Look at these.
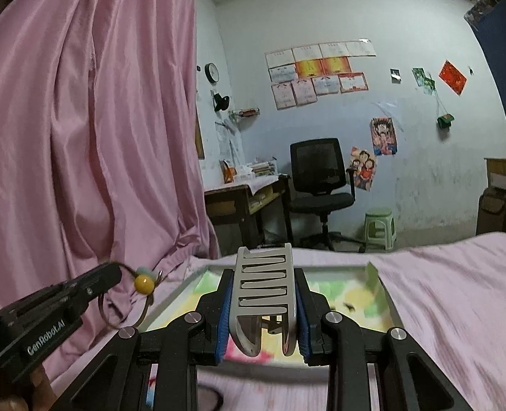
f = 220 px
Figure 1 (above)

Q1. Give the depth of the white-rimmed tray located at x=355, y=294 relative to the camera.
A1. 0.33 m.

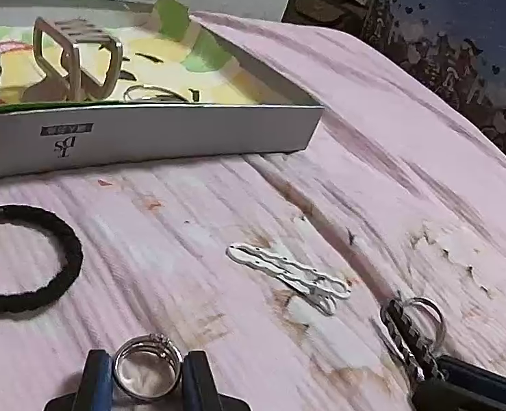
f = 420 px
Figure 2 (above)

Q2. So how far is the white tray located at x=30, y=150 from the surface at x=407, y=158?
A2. 0.30 m.

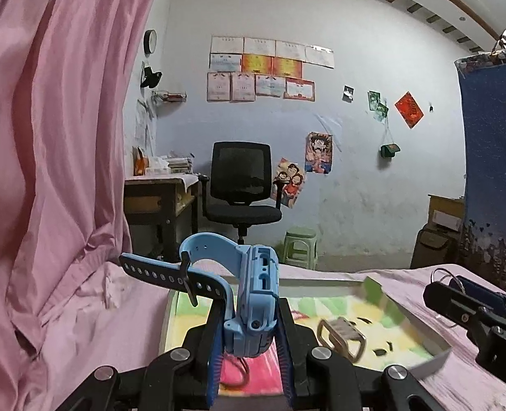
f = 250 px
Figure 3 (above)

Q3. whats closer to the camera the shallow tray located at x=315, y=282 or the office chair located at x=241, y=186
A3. The shallow tray.

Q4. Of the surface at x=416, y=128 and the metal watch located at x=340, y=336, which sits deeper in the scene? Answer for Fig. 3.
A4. The surface at x=416, y=128.

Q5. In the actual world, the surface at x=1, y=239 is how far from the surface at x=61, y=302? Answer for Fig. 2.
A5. 0.04 m.

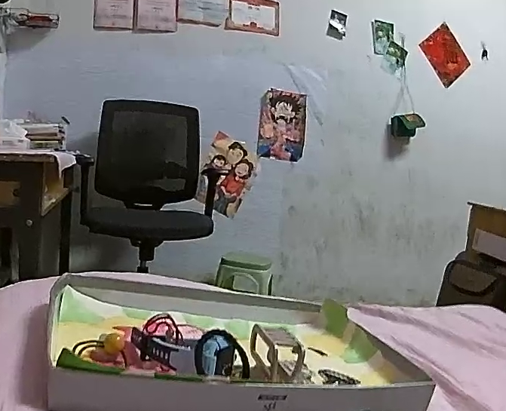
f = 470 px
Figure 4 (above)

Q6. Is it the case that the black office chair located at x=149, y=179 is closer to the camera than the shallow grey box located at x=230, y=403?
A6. No.

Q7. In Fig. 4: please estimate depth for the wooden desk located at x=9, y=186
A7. 0.97 m.

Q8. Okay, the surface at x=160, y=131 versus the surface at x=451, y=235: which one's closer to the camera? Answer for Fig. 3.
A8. The surface at x=451, y=235.

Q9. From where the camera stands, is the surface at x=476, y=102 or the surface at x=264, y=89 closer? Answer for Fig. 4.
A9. The surface at x=264, y=89.

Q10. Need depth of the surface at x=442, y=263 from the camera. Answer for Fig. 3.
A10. 1.16 m.

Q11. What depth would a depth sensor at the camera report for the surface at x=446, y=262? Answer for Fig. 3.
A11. 1.15 m.

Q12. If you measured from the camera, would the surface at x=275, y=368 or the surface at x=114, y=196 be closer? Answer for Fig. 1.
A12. The surface at x=275, y=368.

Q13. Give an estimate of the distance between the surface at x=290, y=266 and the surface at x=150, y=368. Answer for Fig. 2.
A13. 0.09 m.

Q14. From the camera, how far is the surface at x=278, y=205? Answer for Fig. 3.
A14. 1.77 m.

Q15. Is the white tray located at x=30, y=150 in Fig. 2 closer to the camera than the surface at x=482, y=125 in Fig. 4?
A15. Yes.

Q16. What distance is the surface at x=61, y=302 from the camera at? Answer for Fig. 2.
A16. 0.12 m.

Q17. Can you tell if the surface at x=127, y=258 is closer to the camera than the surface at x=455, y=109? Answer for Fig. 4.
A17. Yes.

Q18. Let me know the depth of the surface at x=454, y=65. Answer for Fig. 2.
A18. 1.14 m.

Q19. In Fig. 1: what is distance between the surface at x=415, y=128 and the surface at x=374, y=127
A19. 0.45 m.

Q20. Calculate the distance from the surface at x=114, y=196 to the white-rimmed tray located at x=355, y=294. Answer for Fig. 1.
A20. 0.61 m.

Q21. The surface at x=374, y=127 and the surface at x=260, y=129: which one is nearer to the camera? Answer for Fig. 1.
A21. The surface at x=374, y=127.

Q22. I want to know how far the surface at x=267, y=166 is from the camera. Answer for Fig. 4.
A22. 2.36 m.

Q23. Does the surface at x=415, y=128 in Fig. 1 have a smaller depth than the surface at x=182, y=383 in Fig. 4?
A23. No.

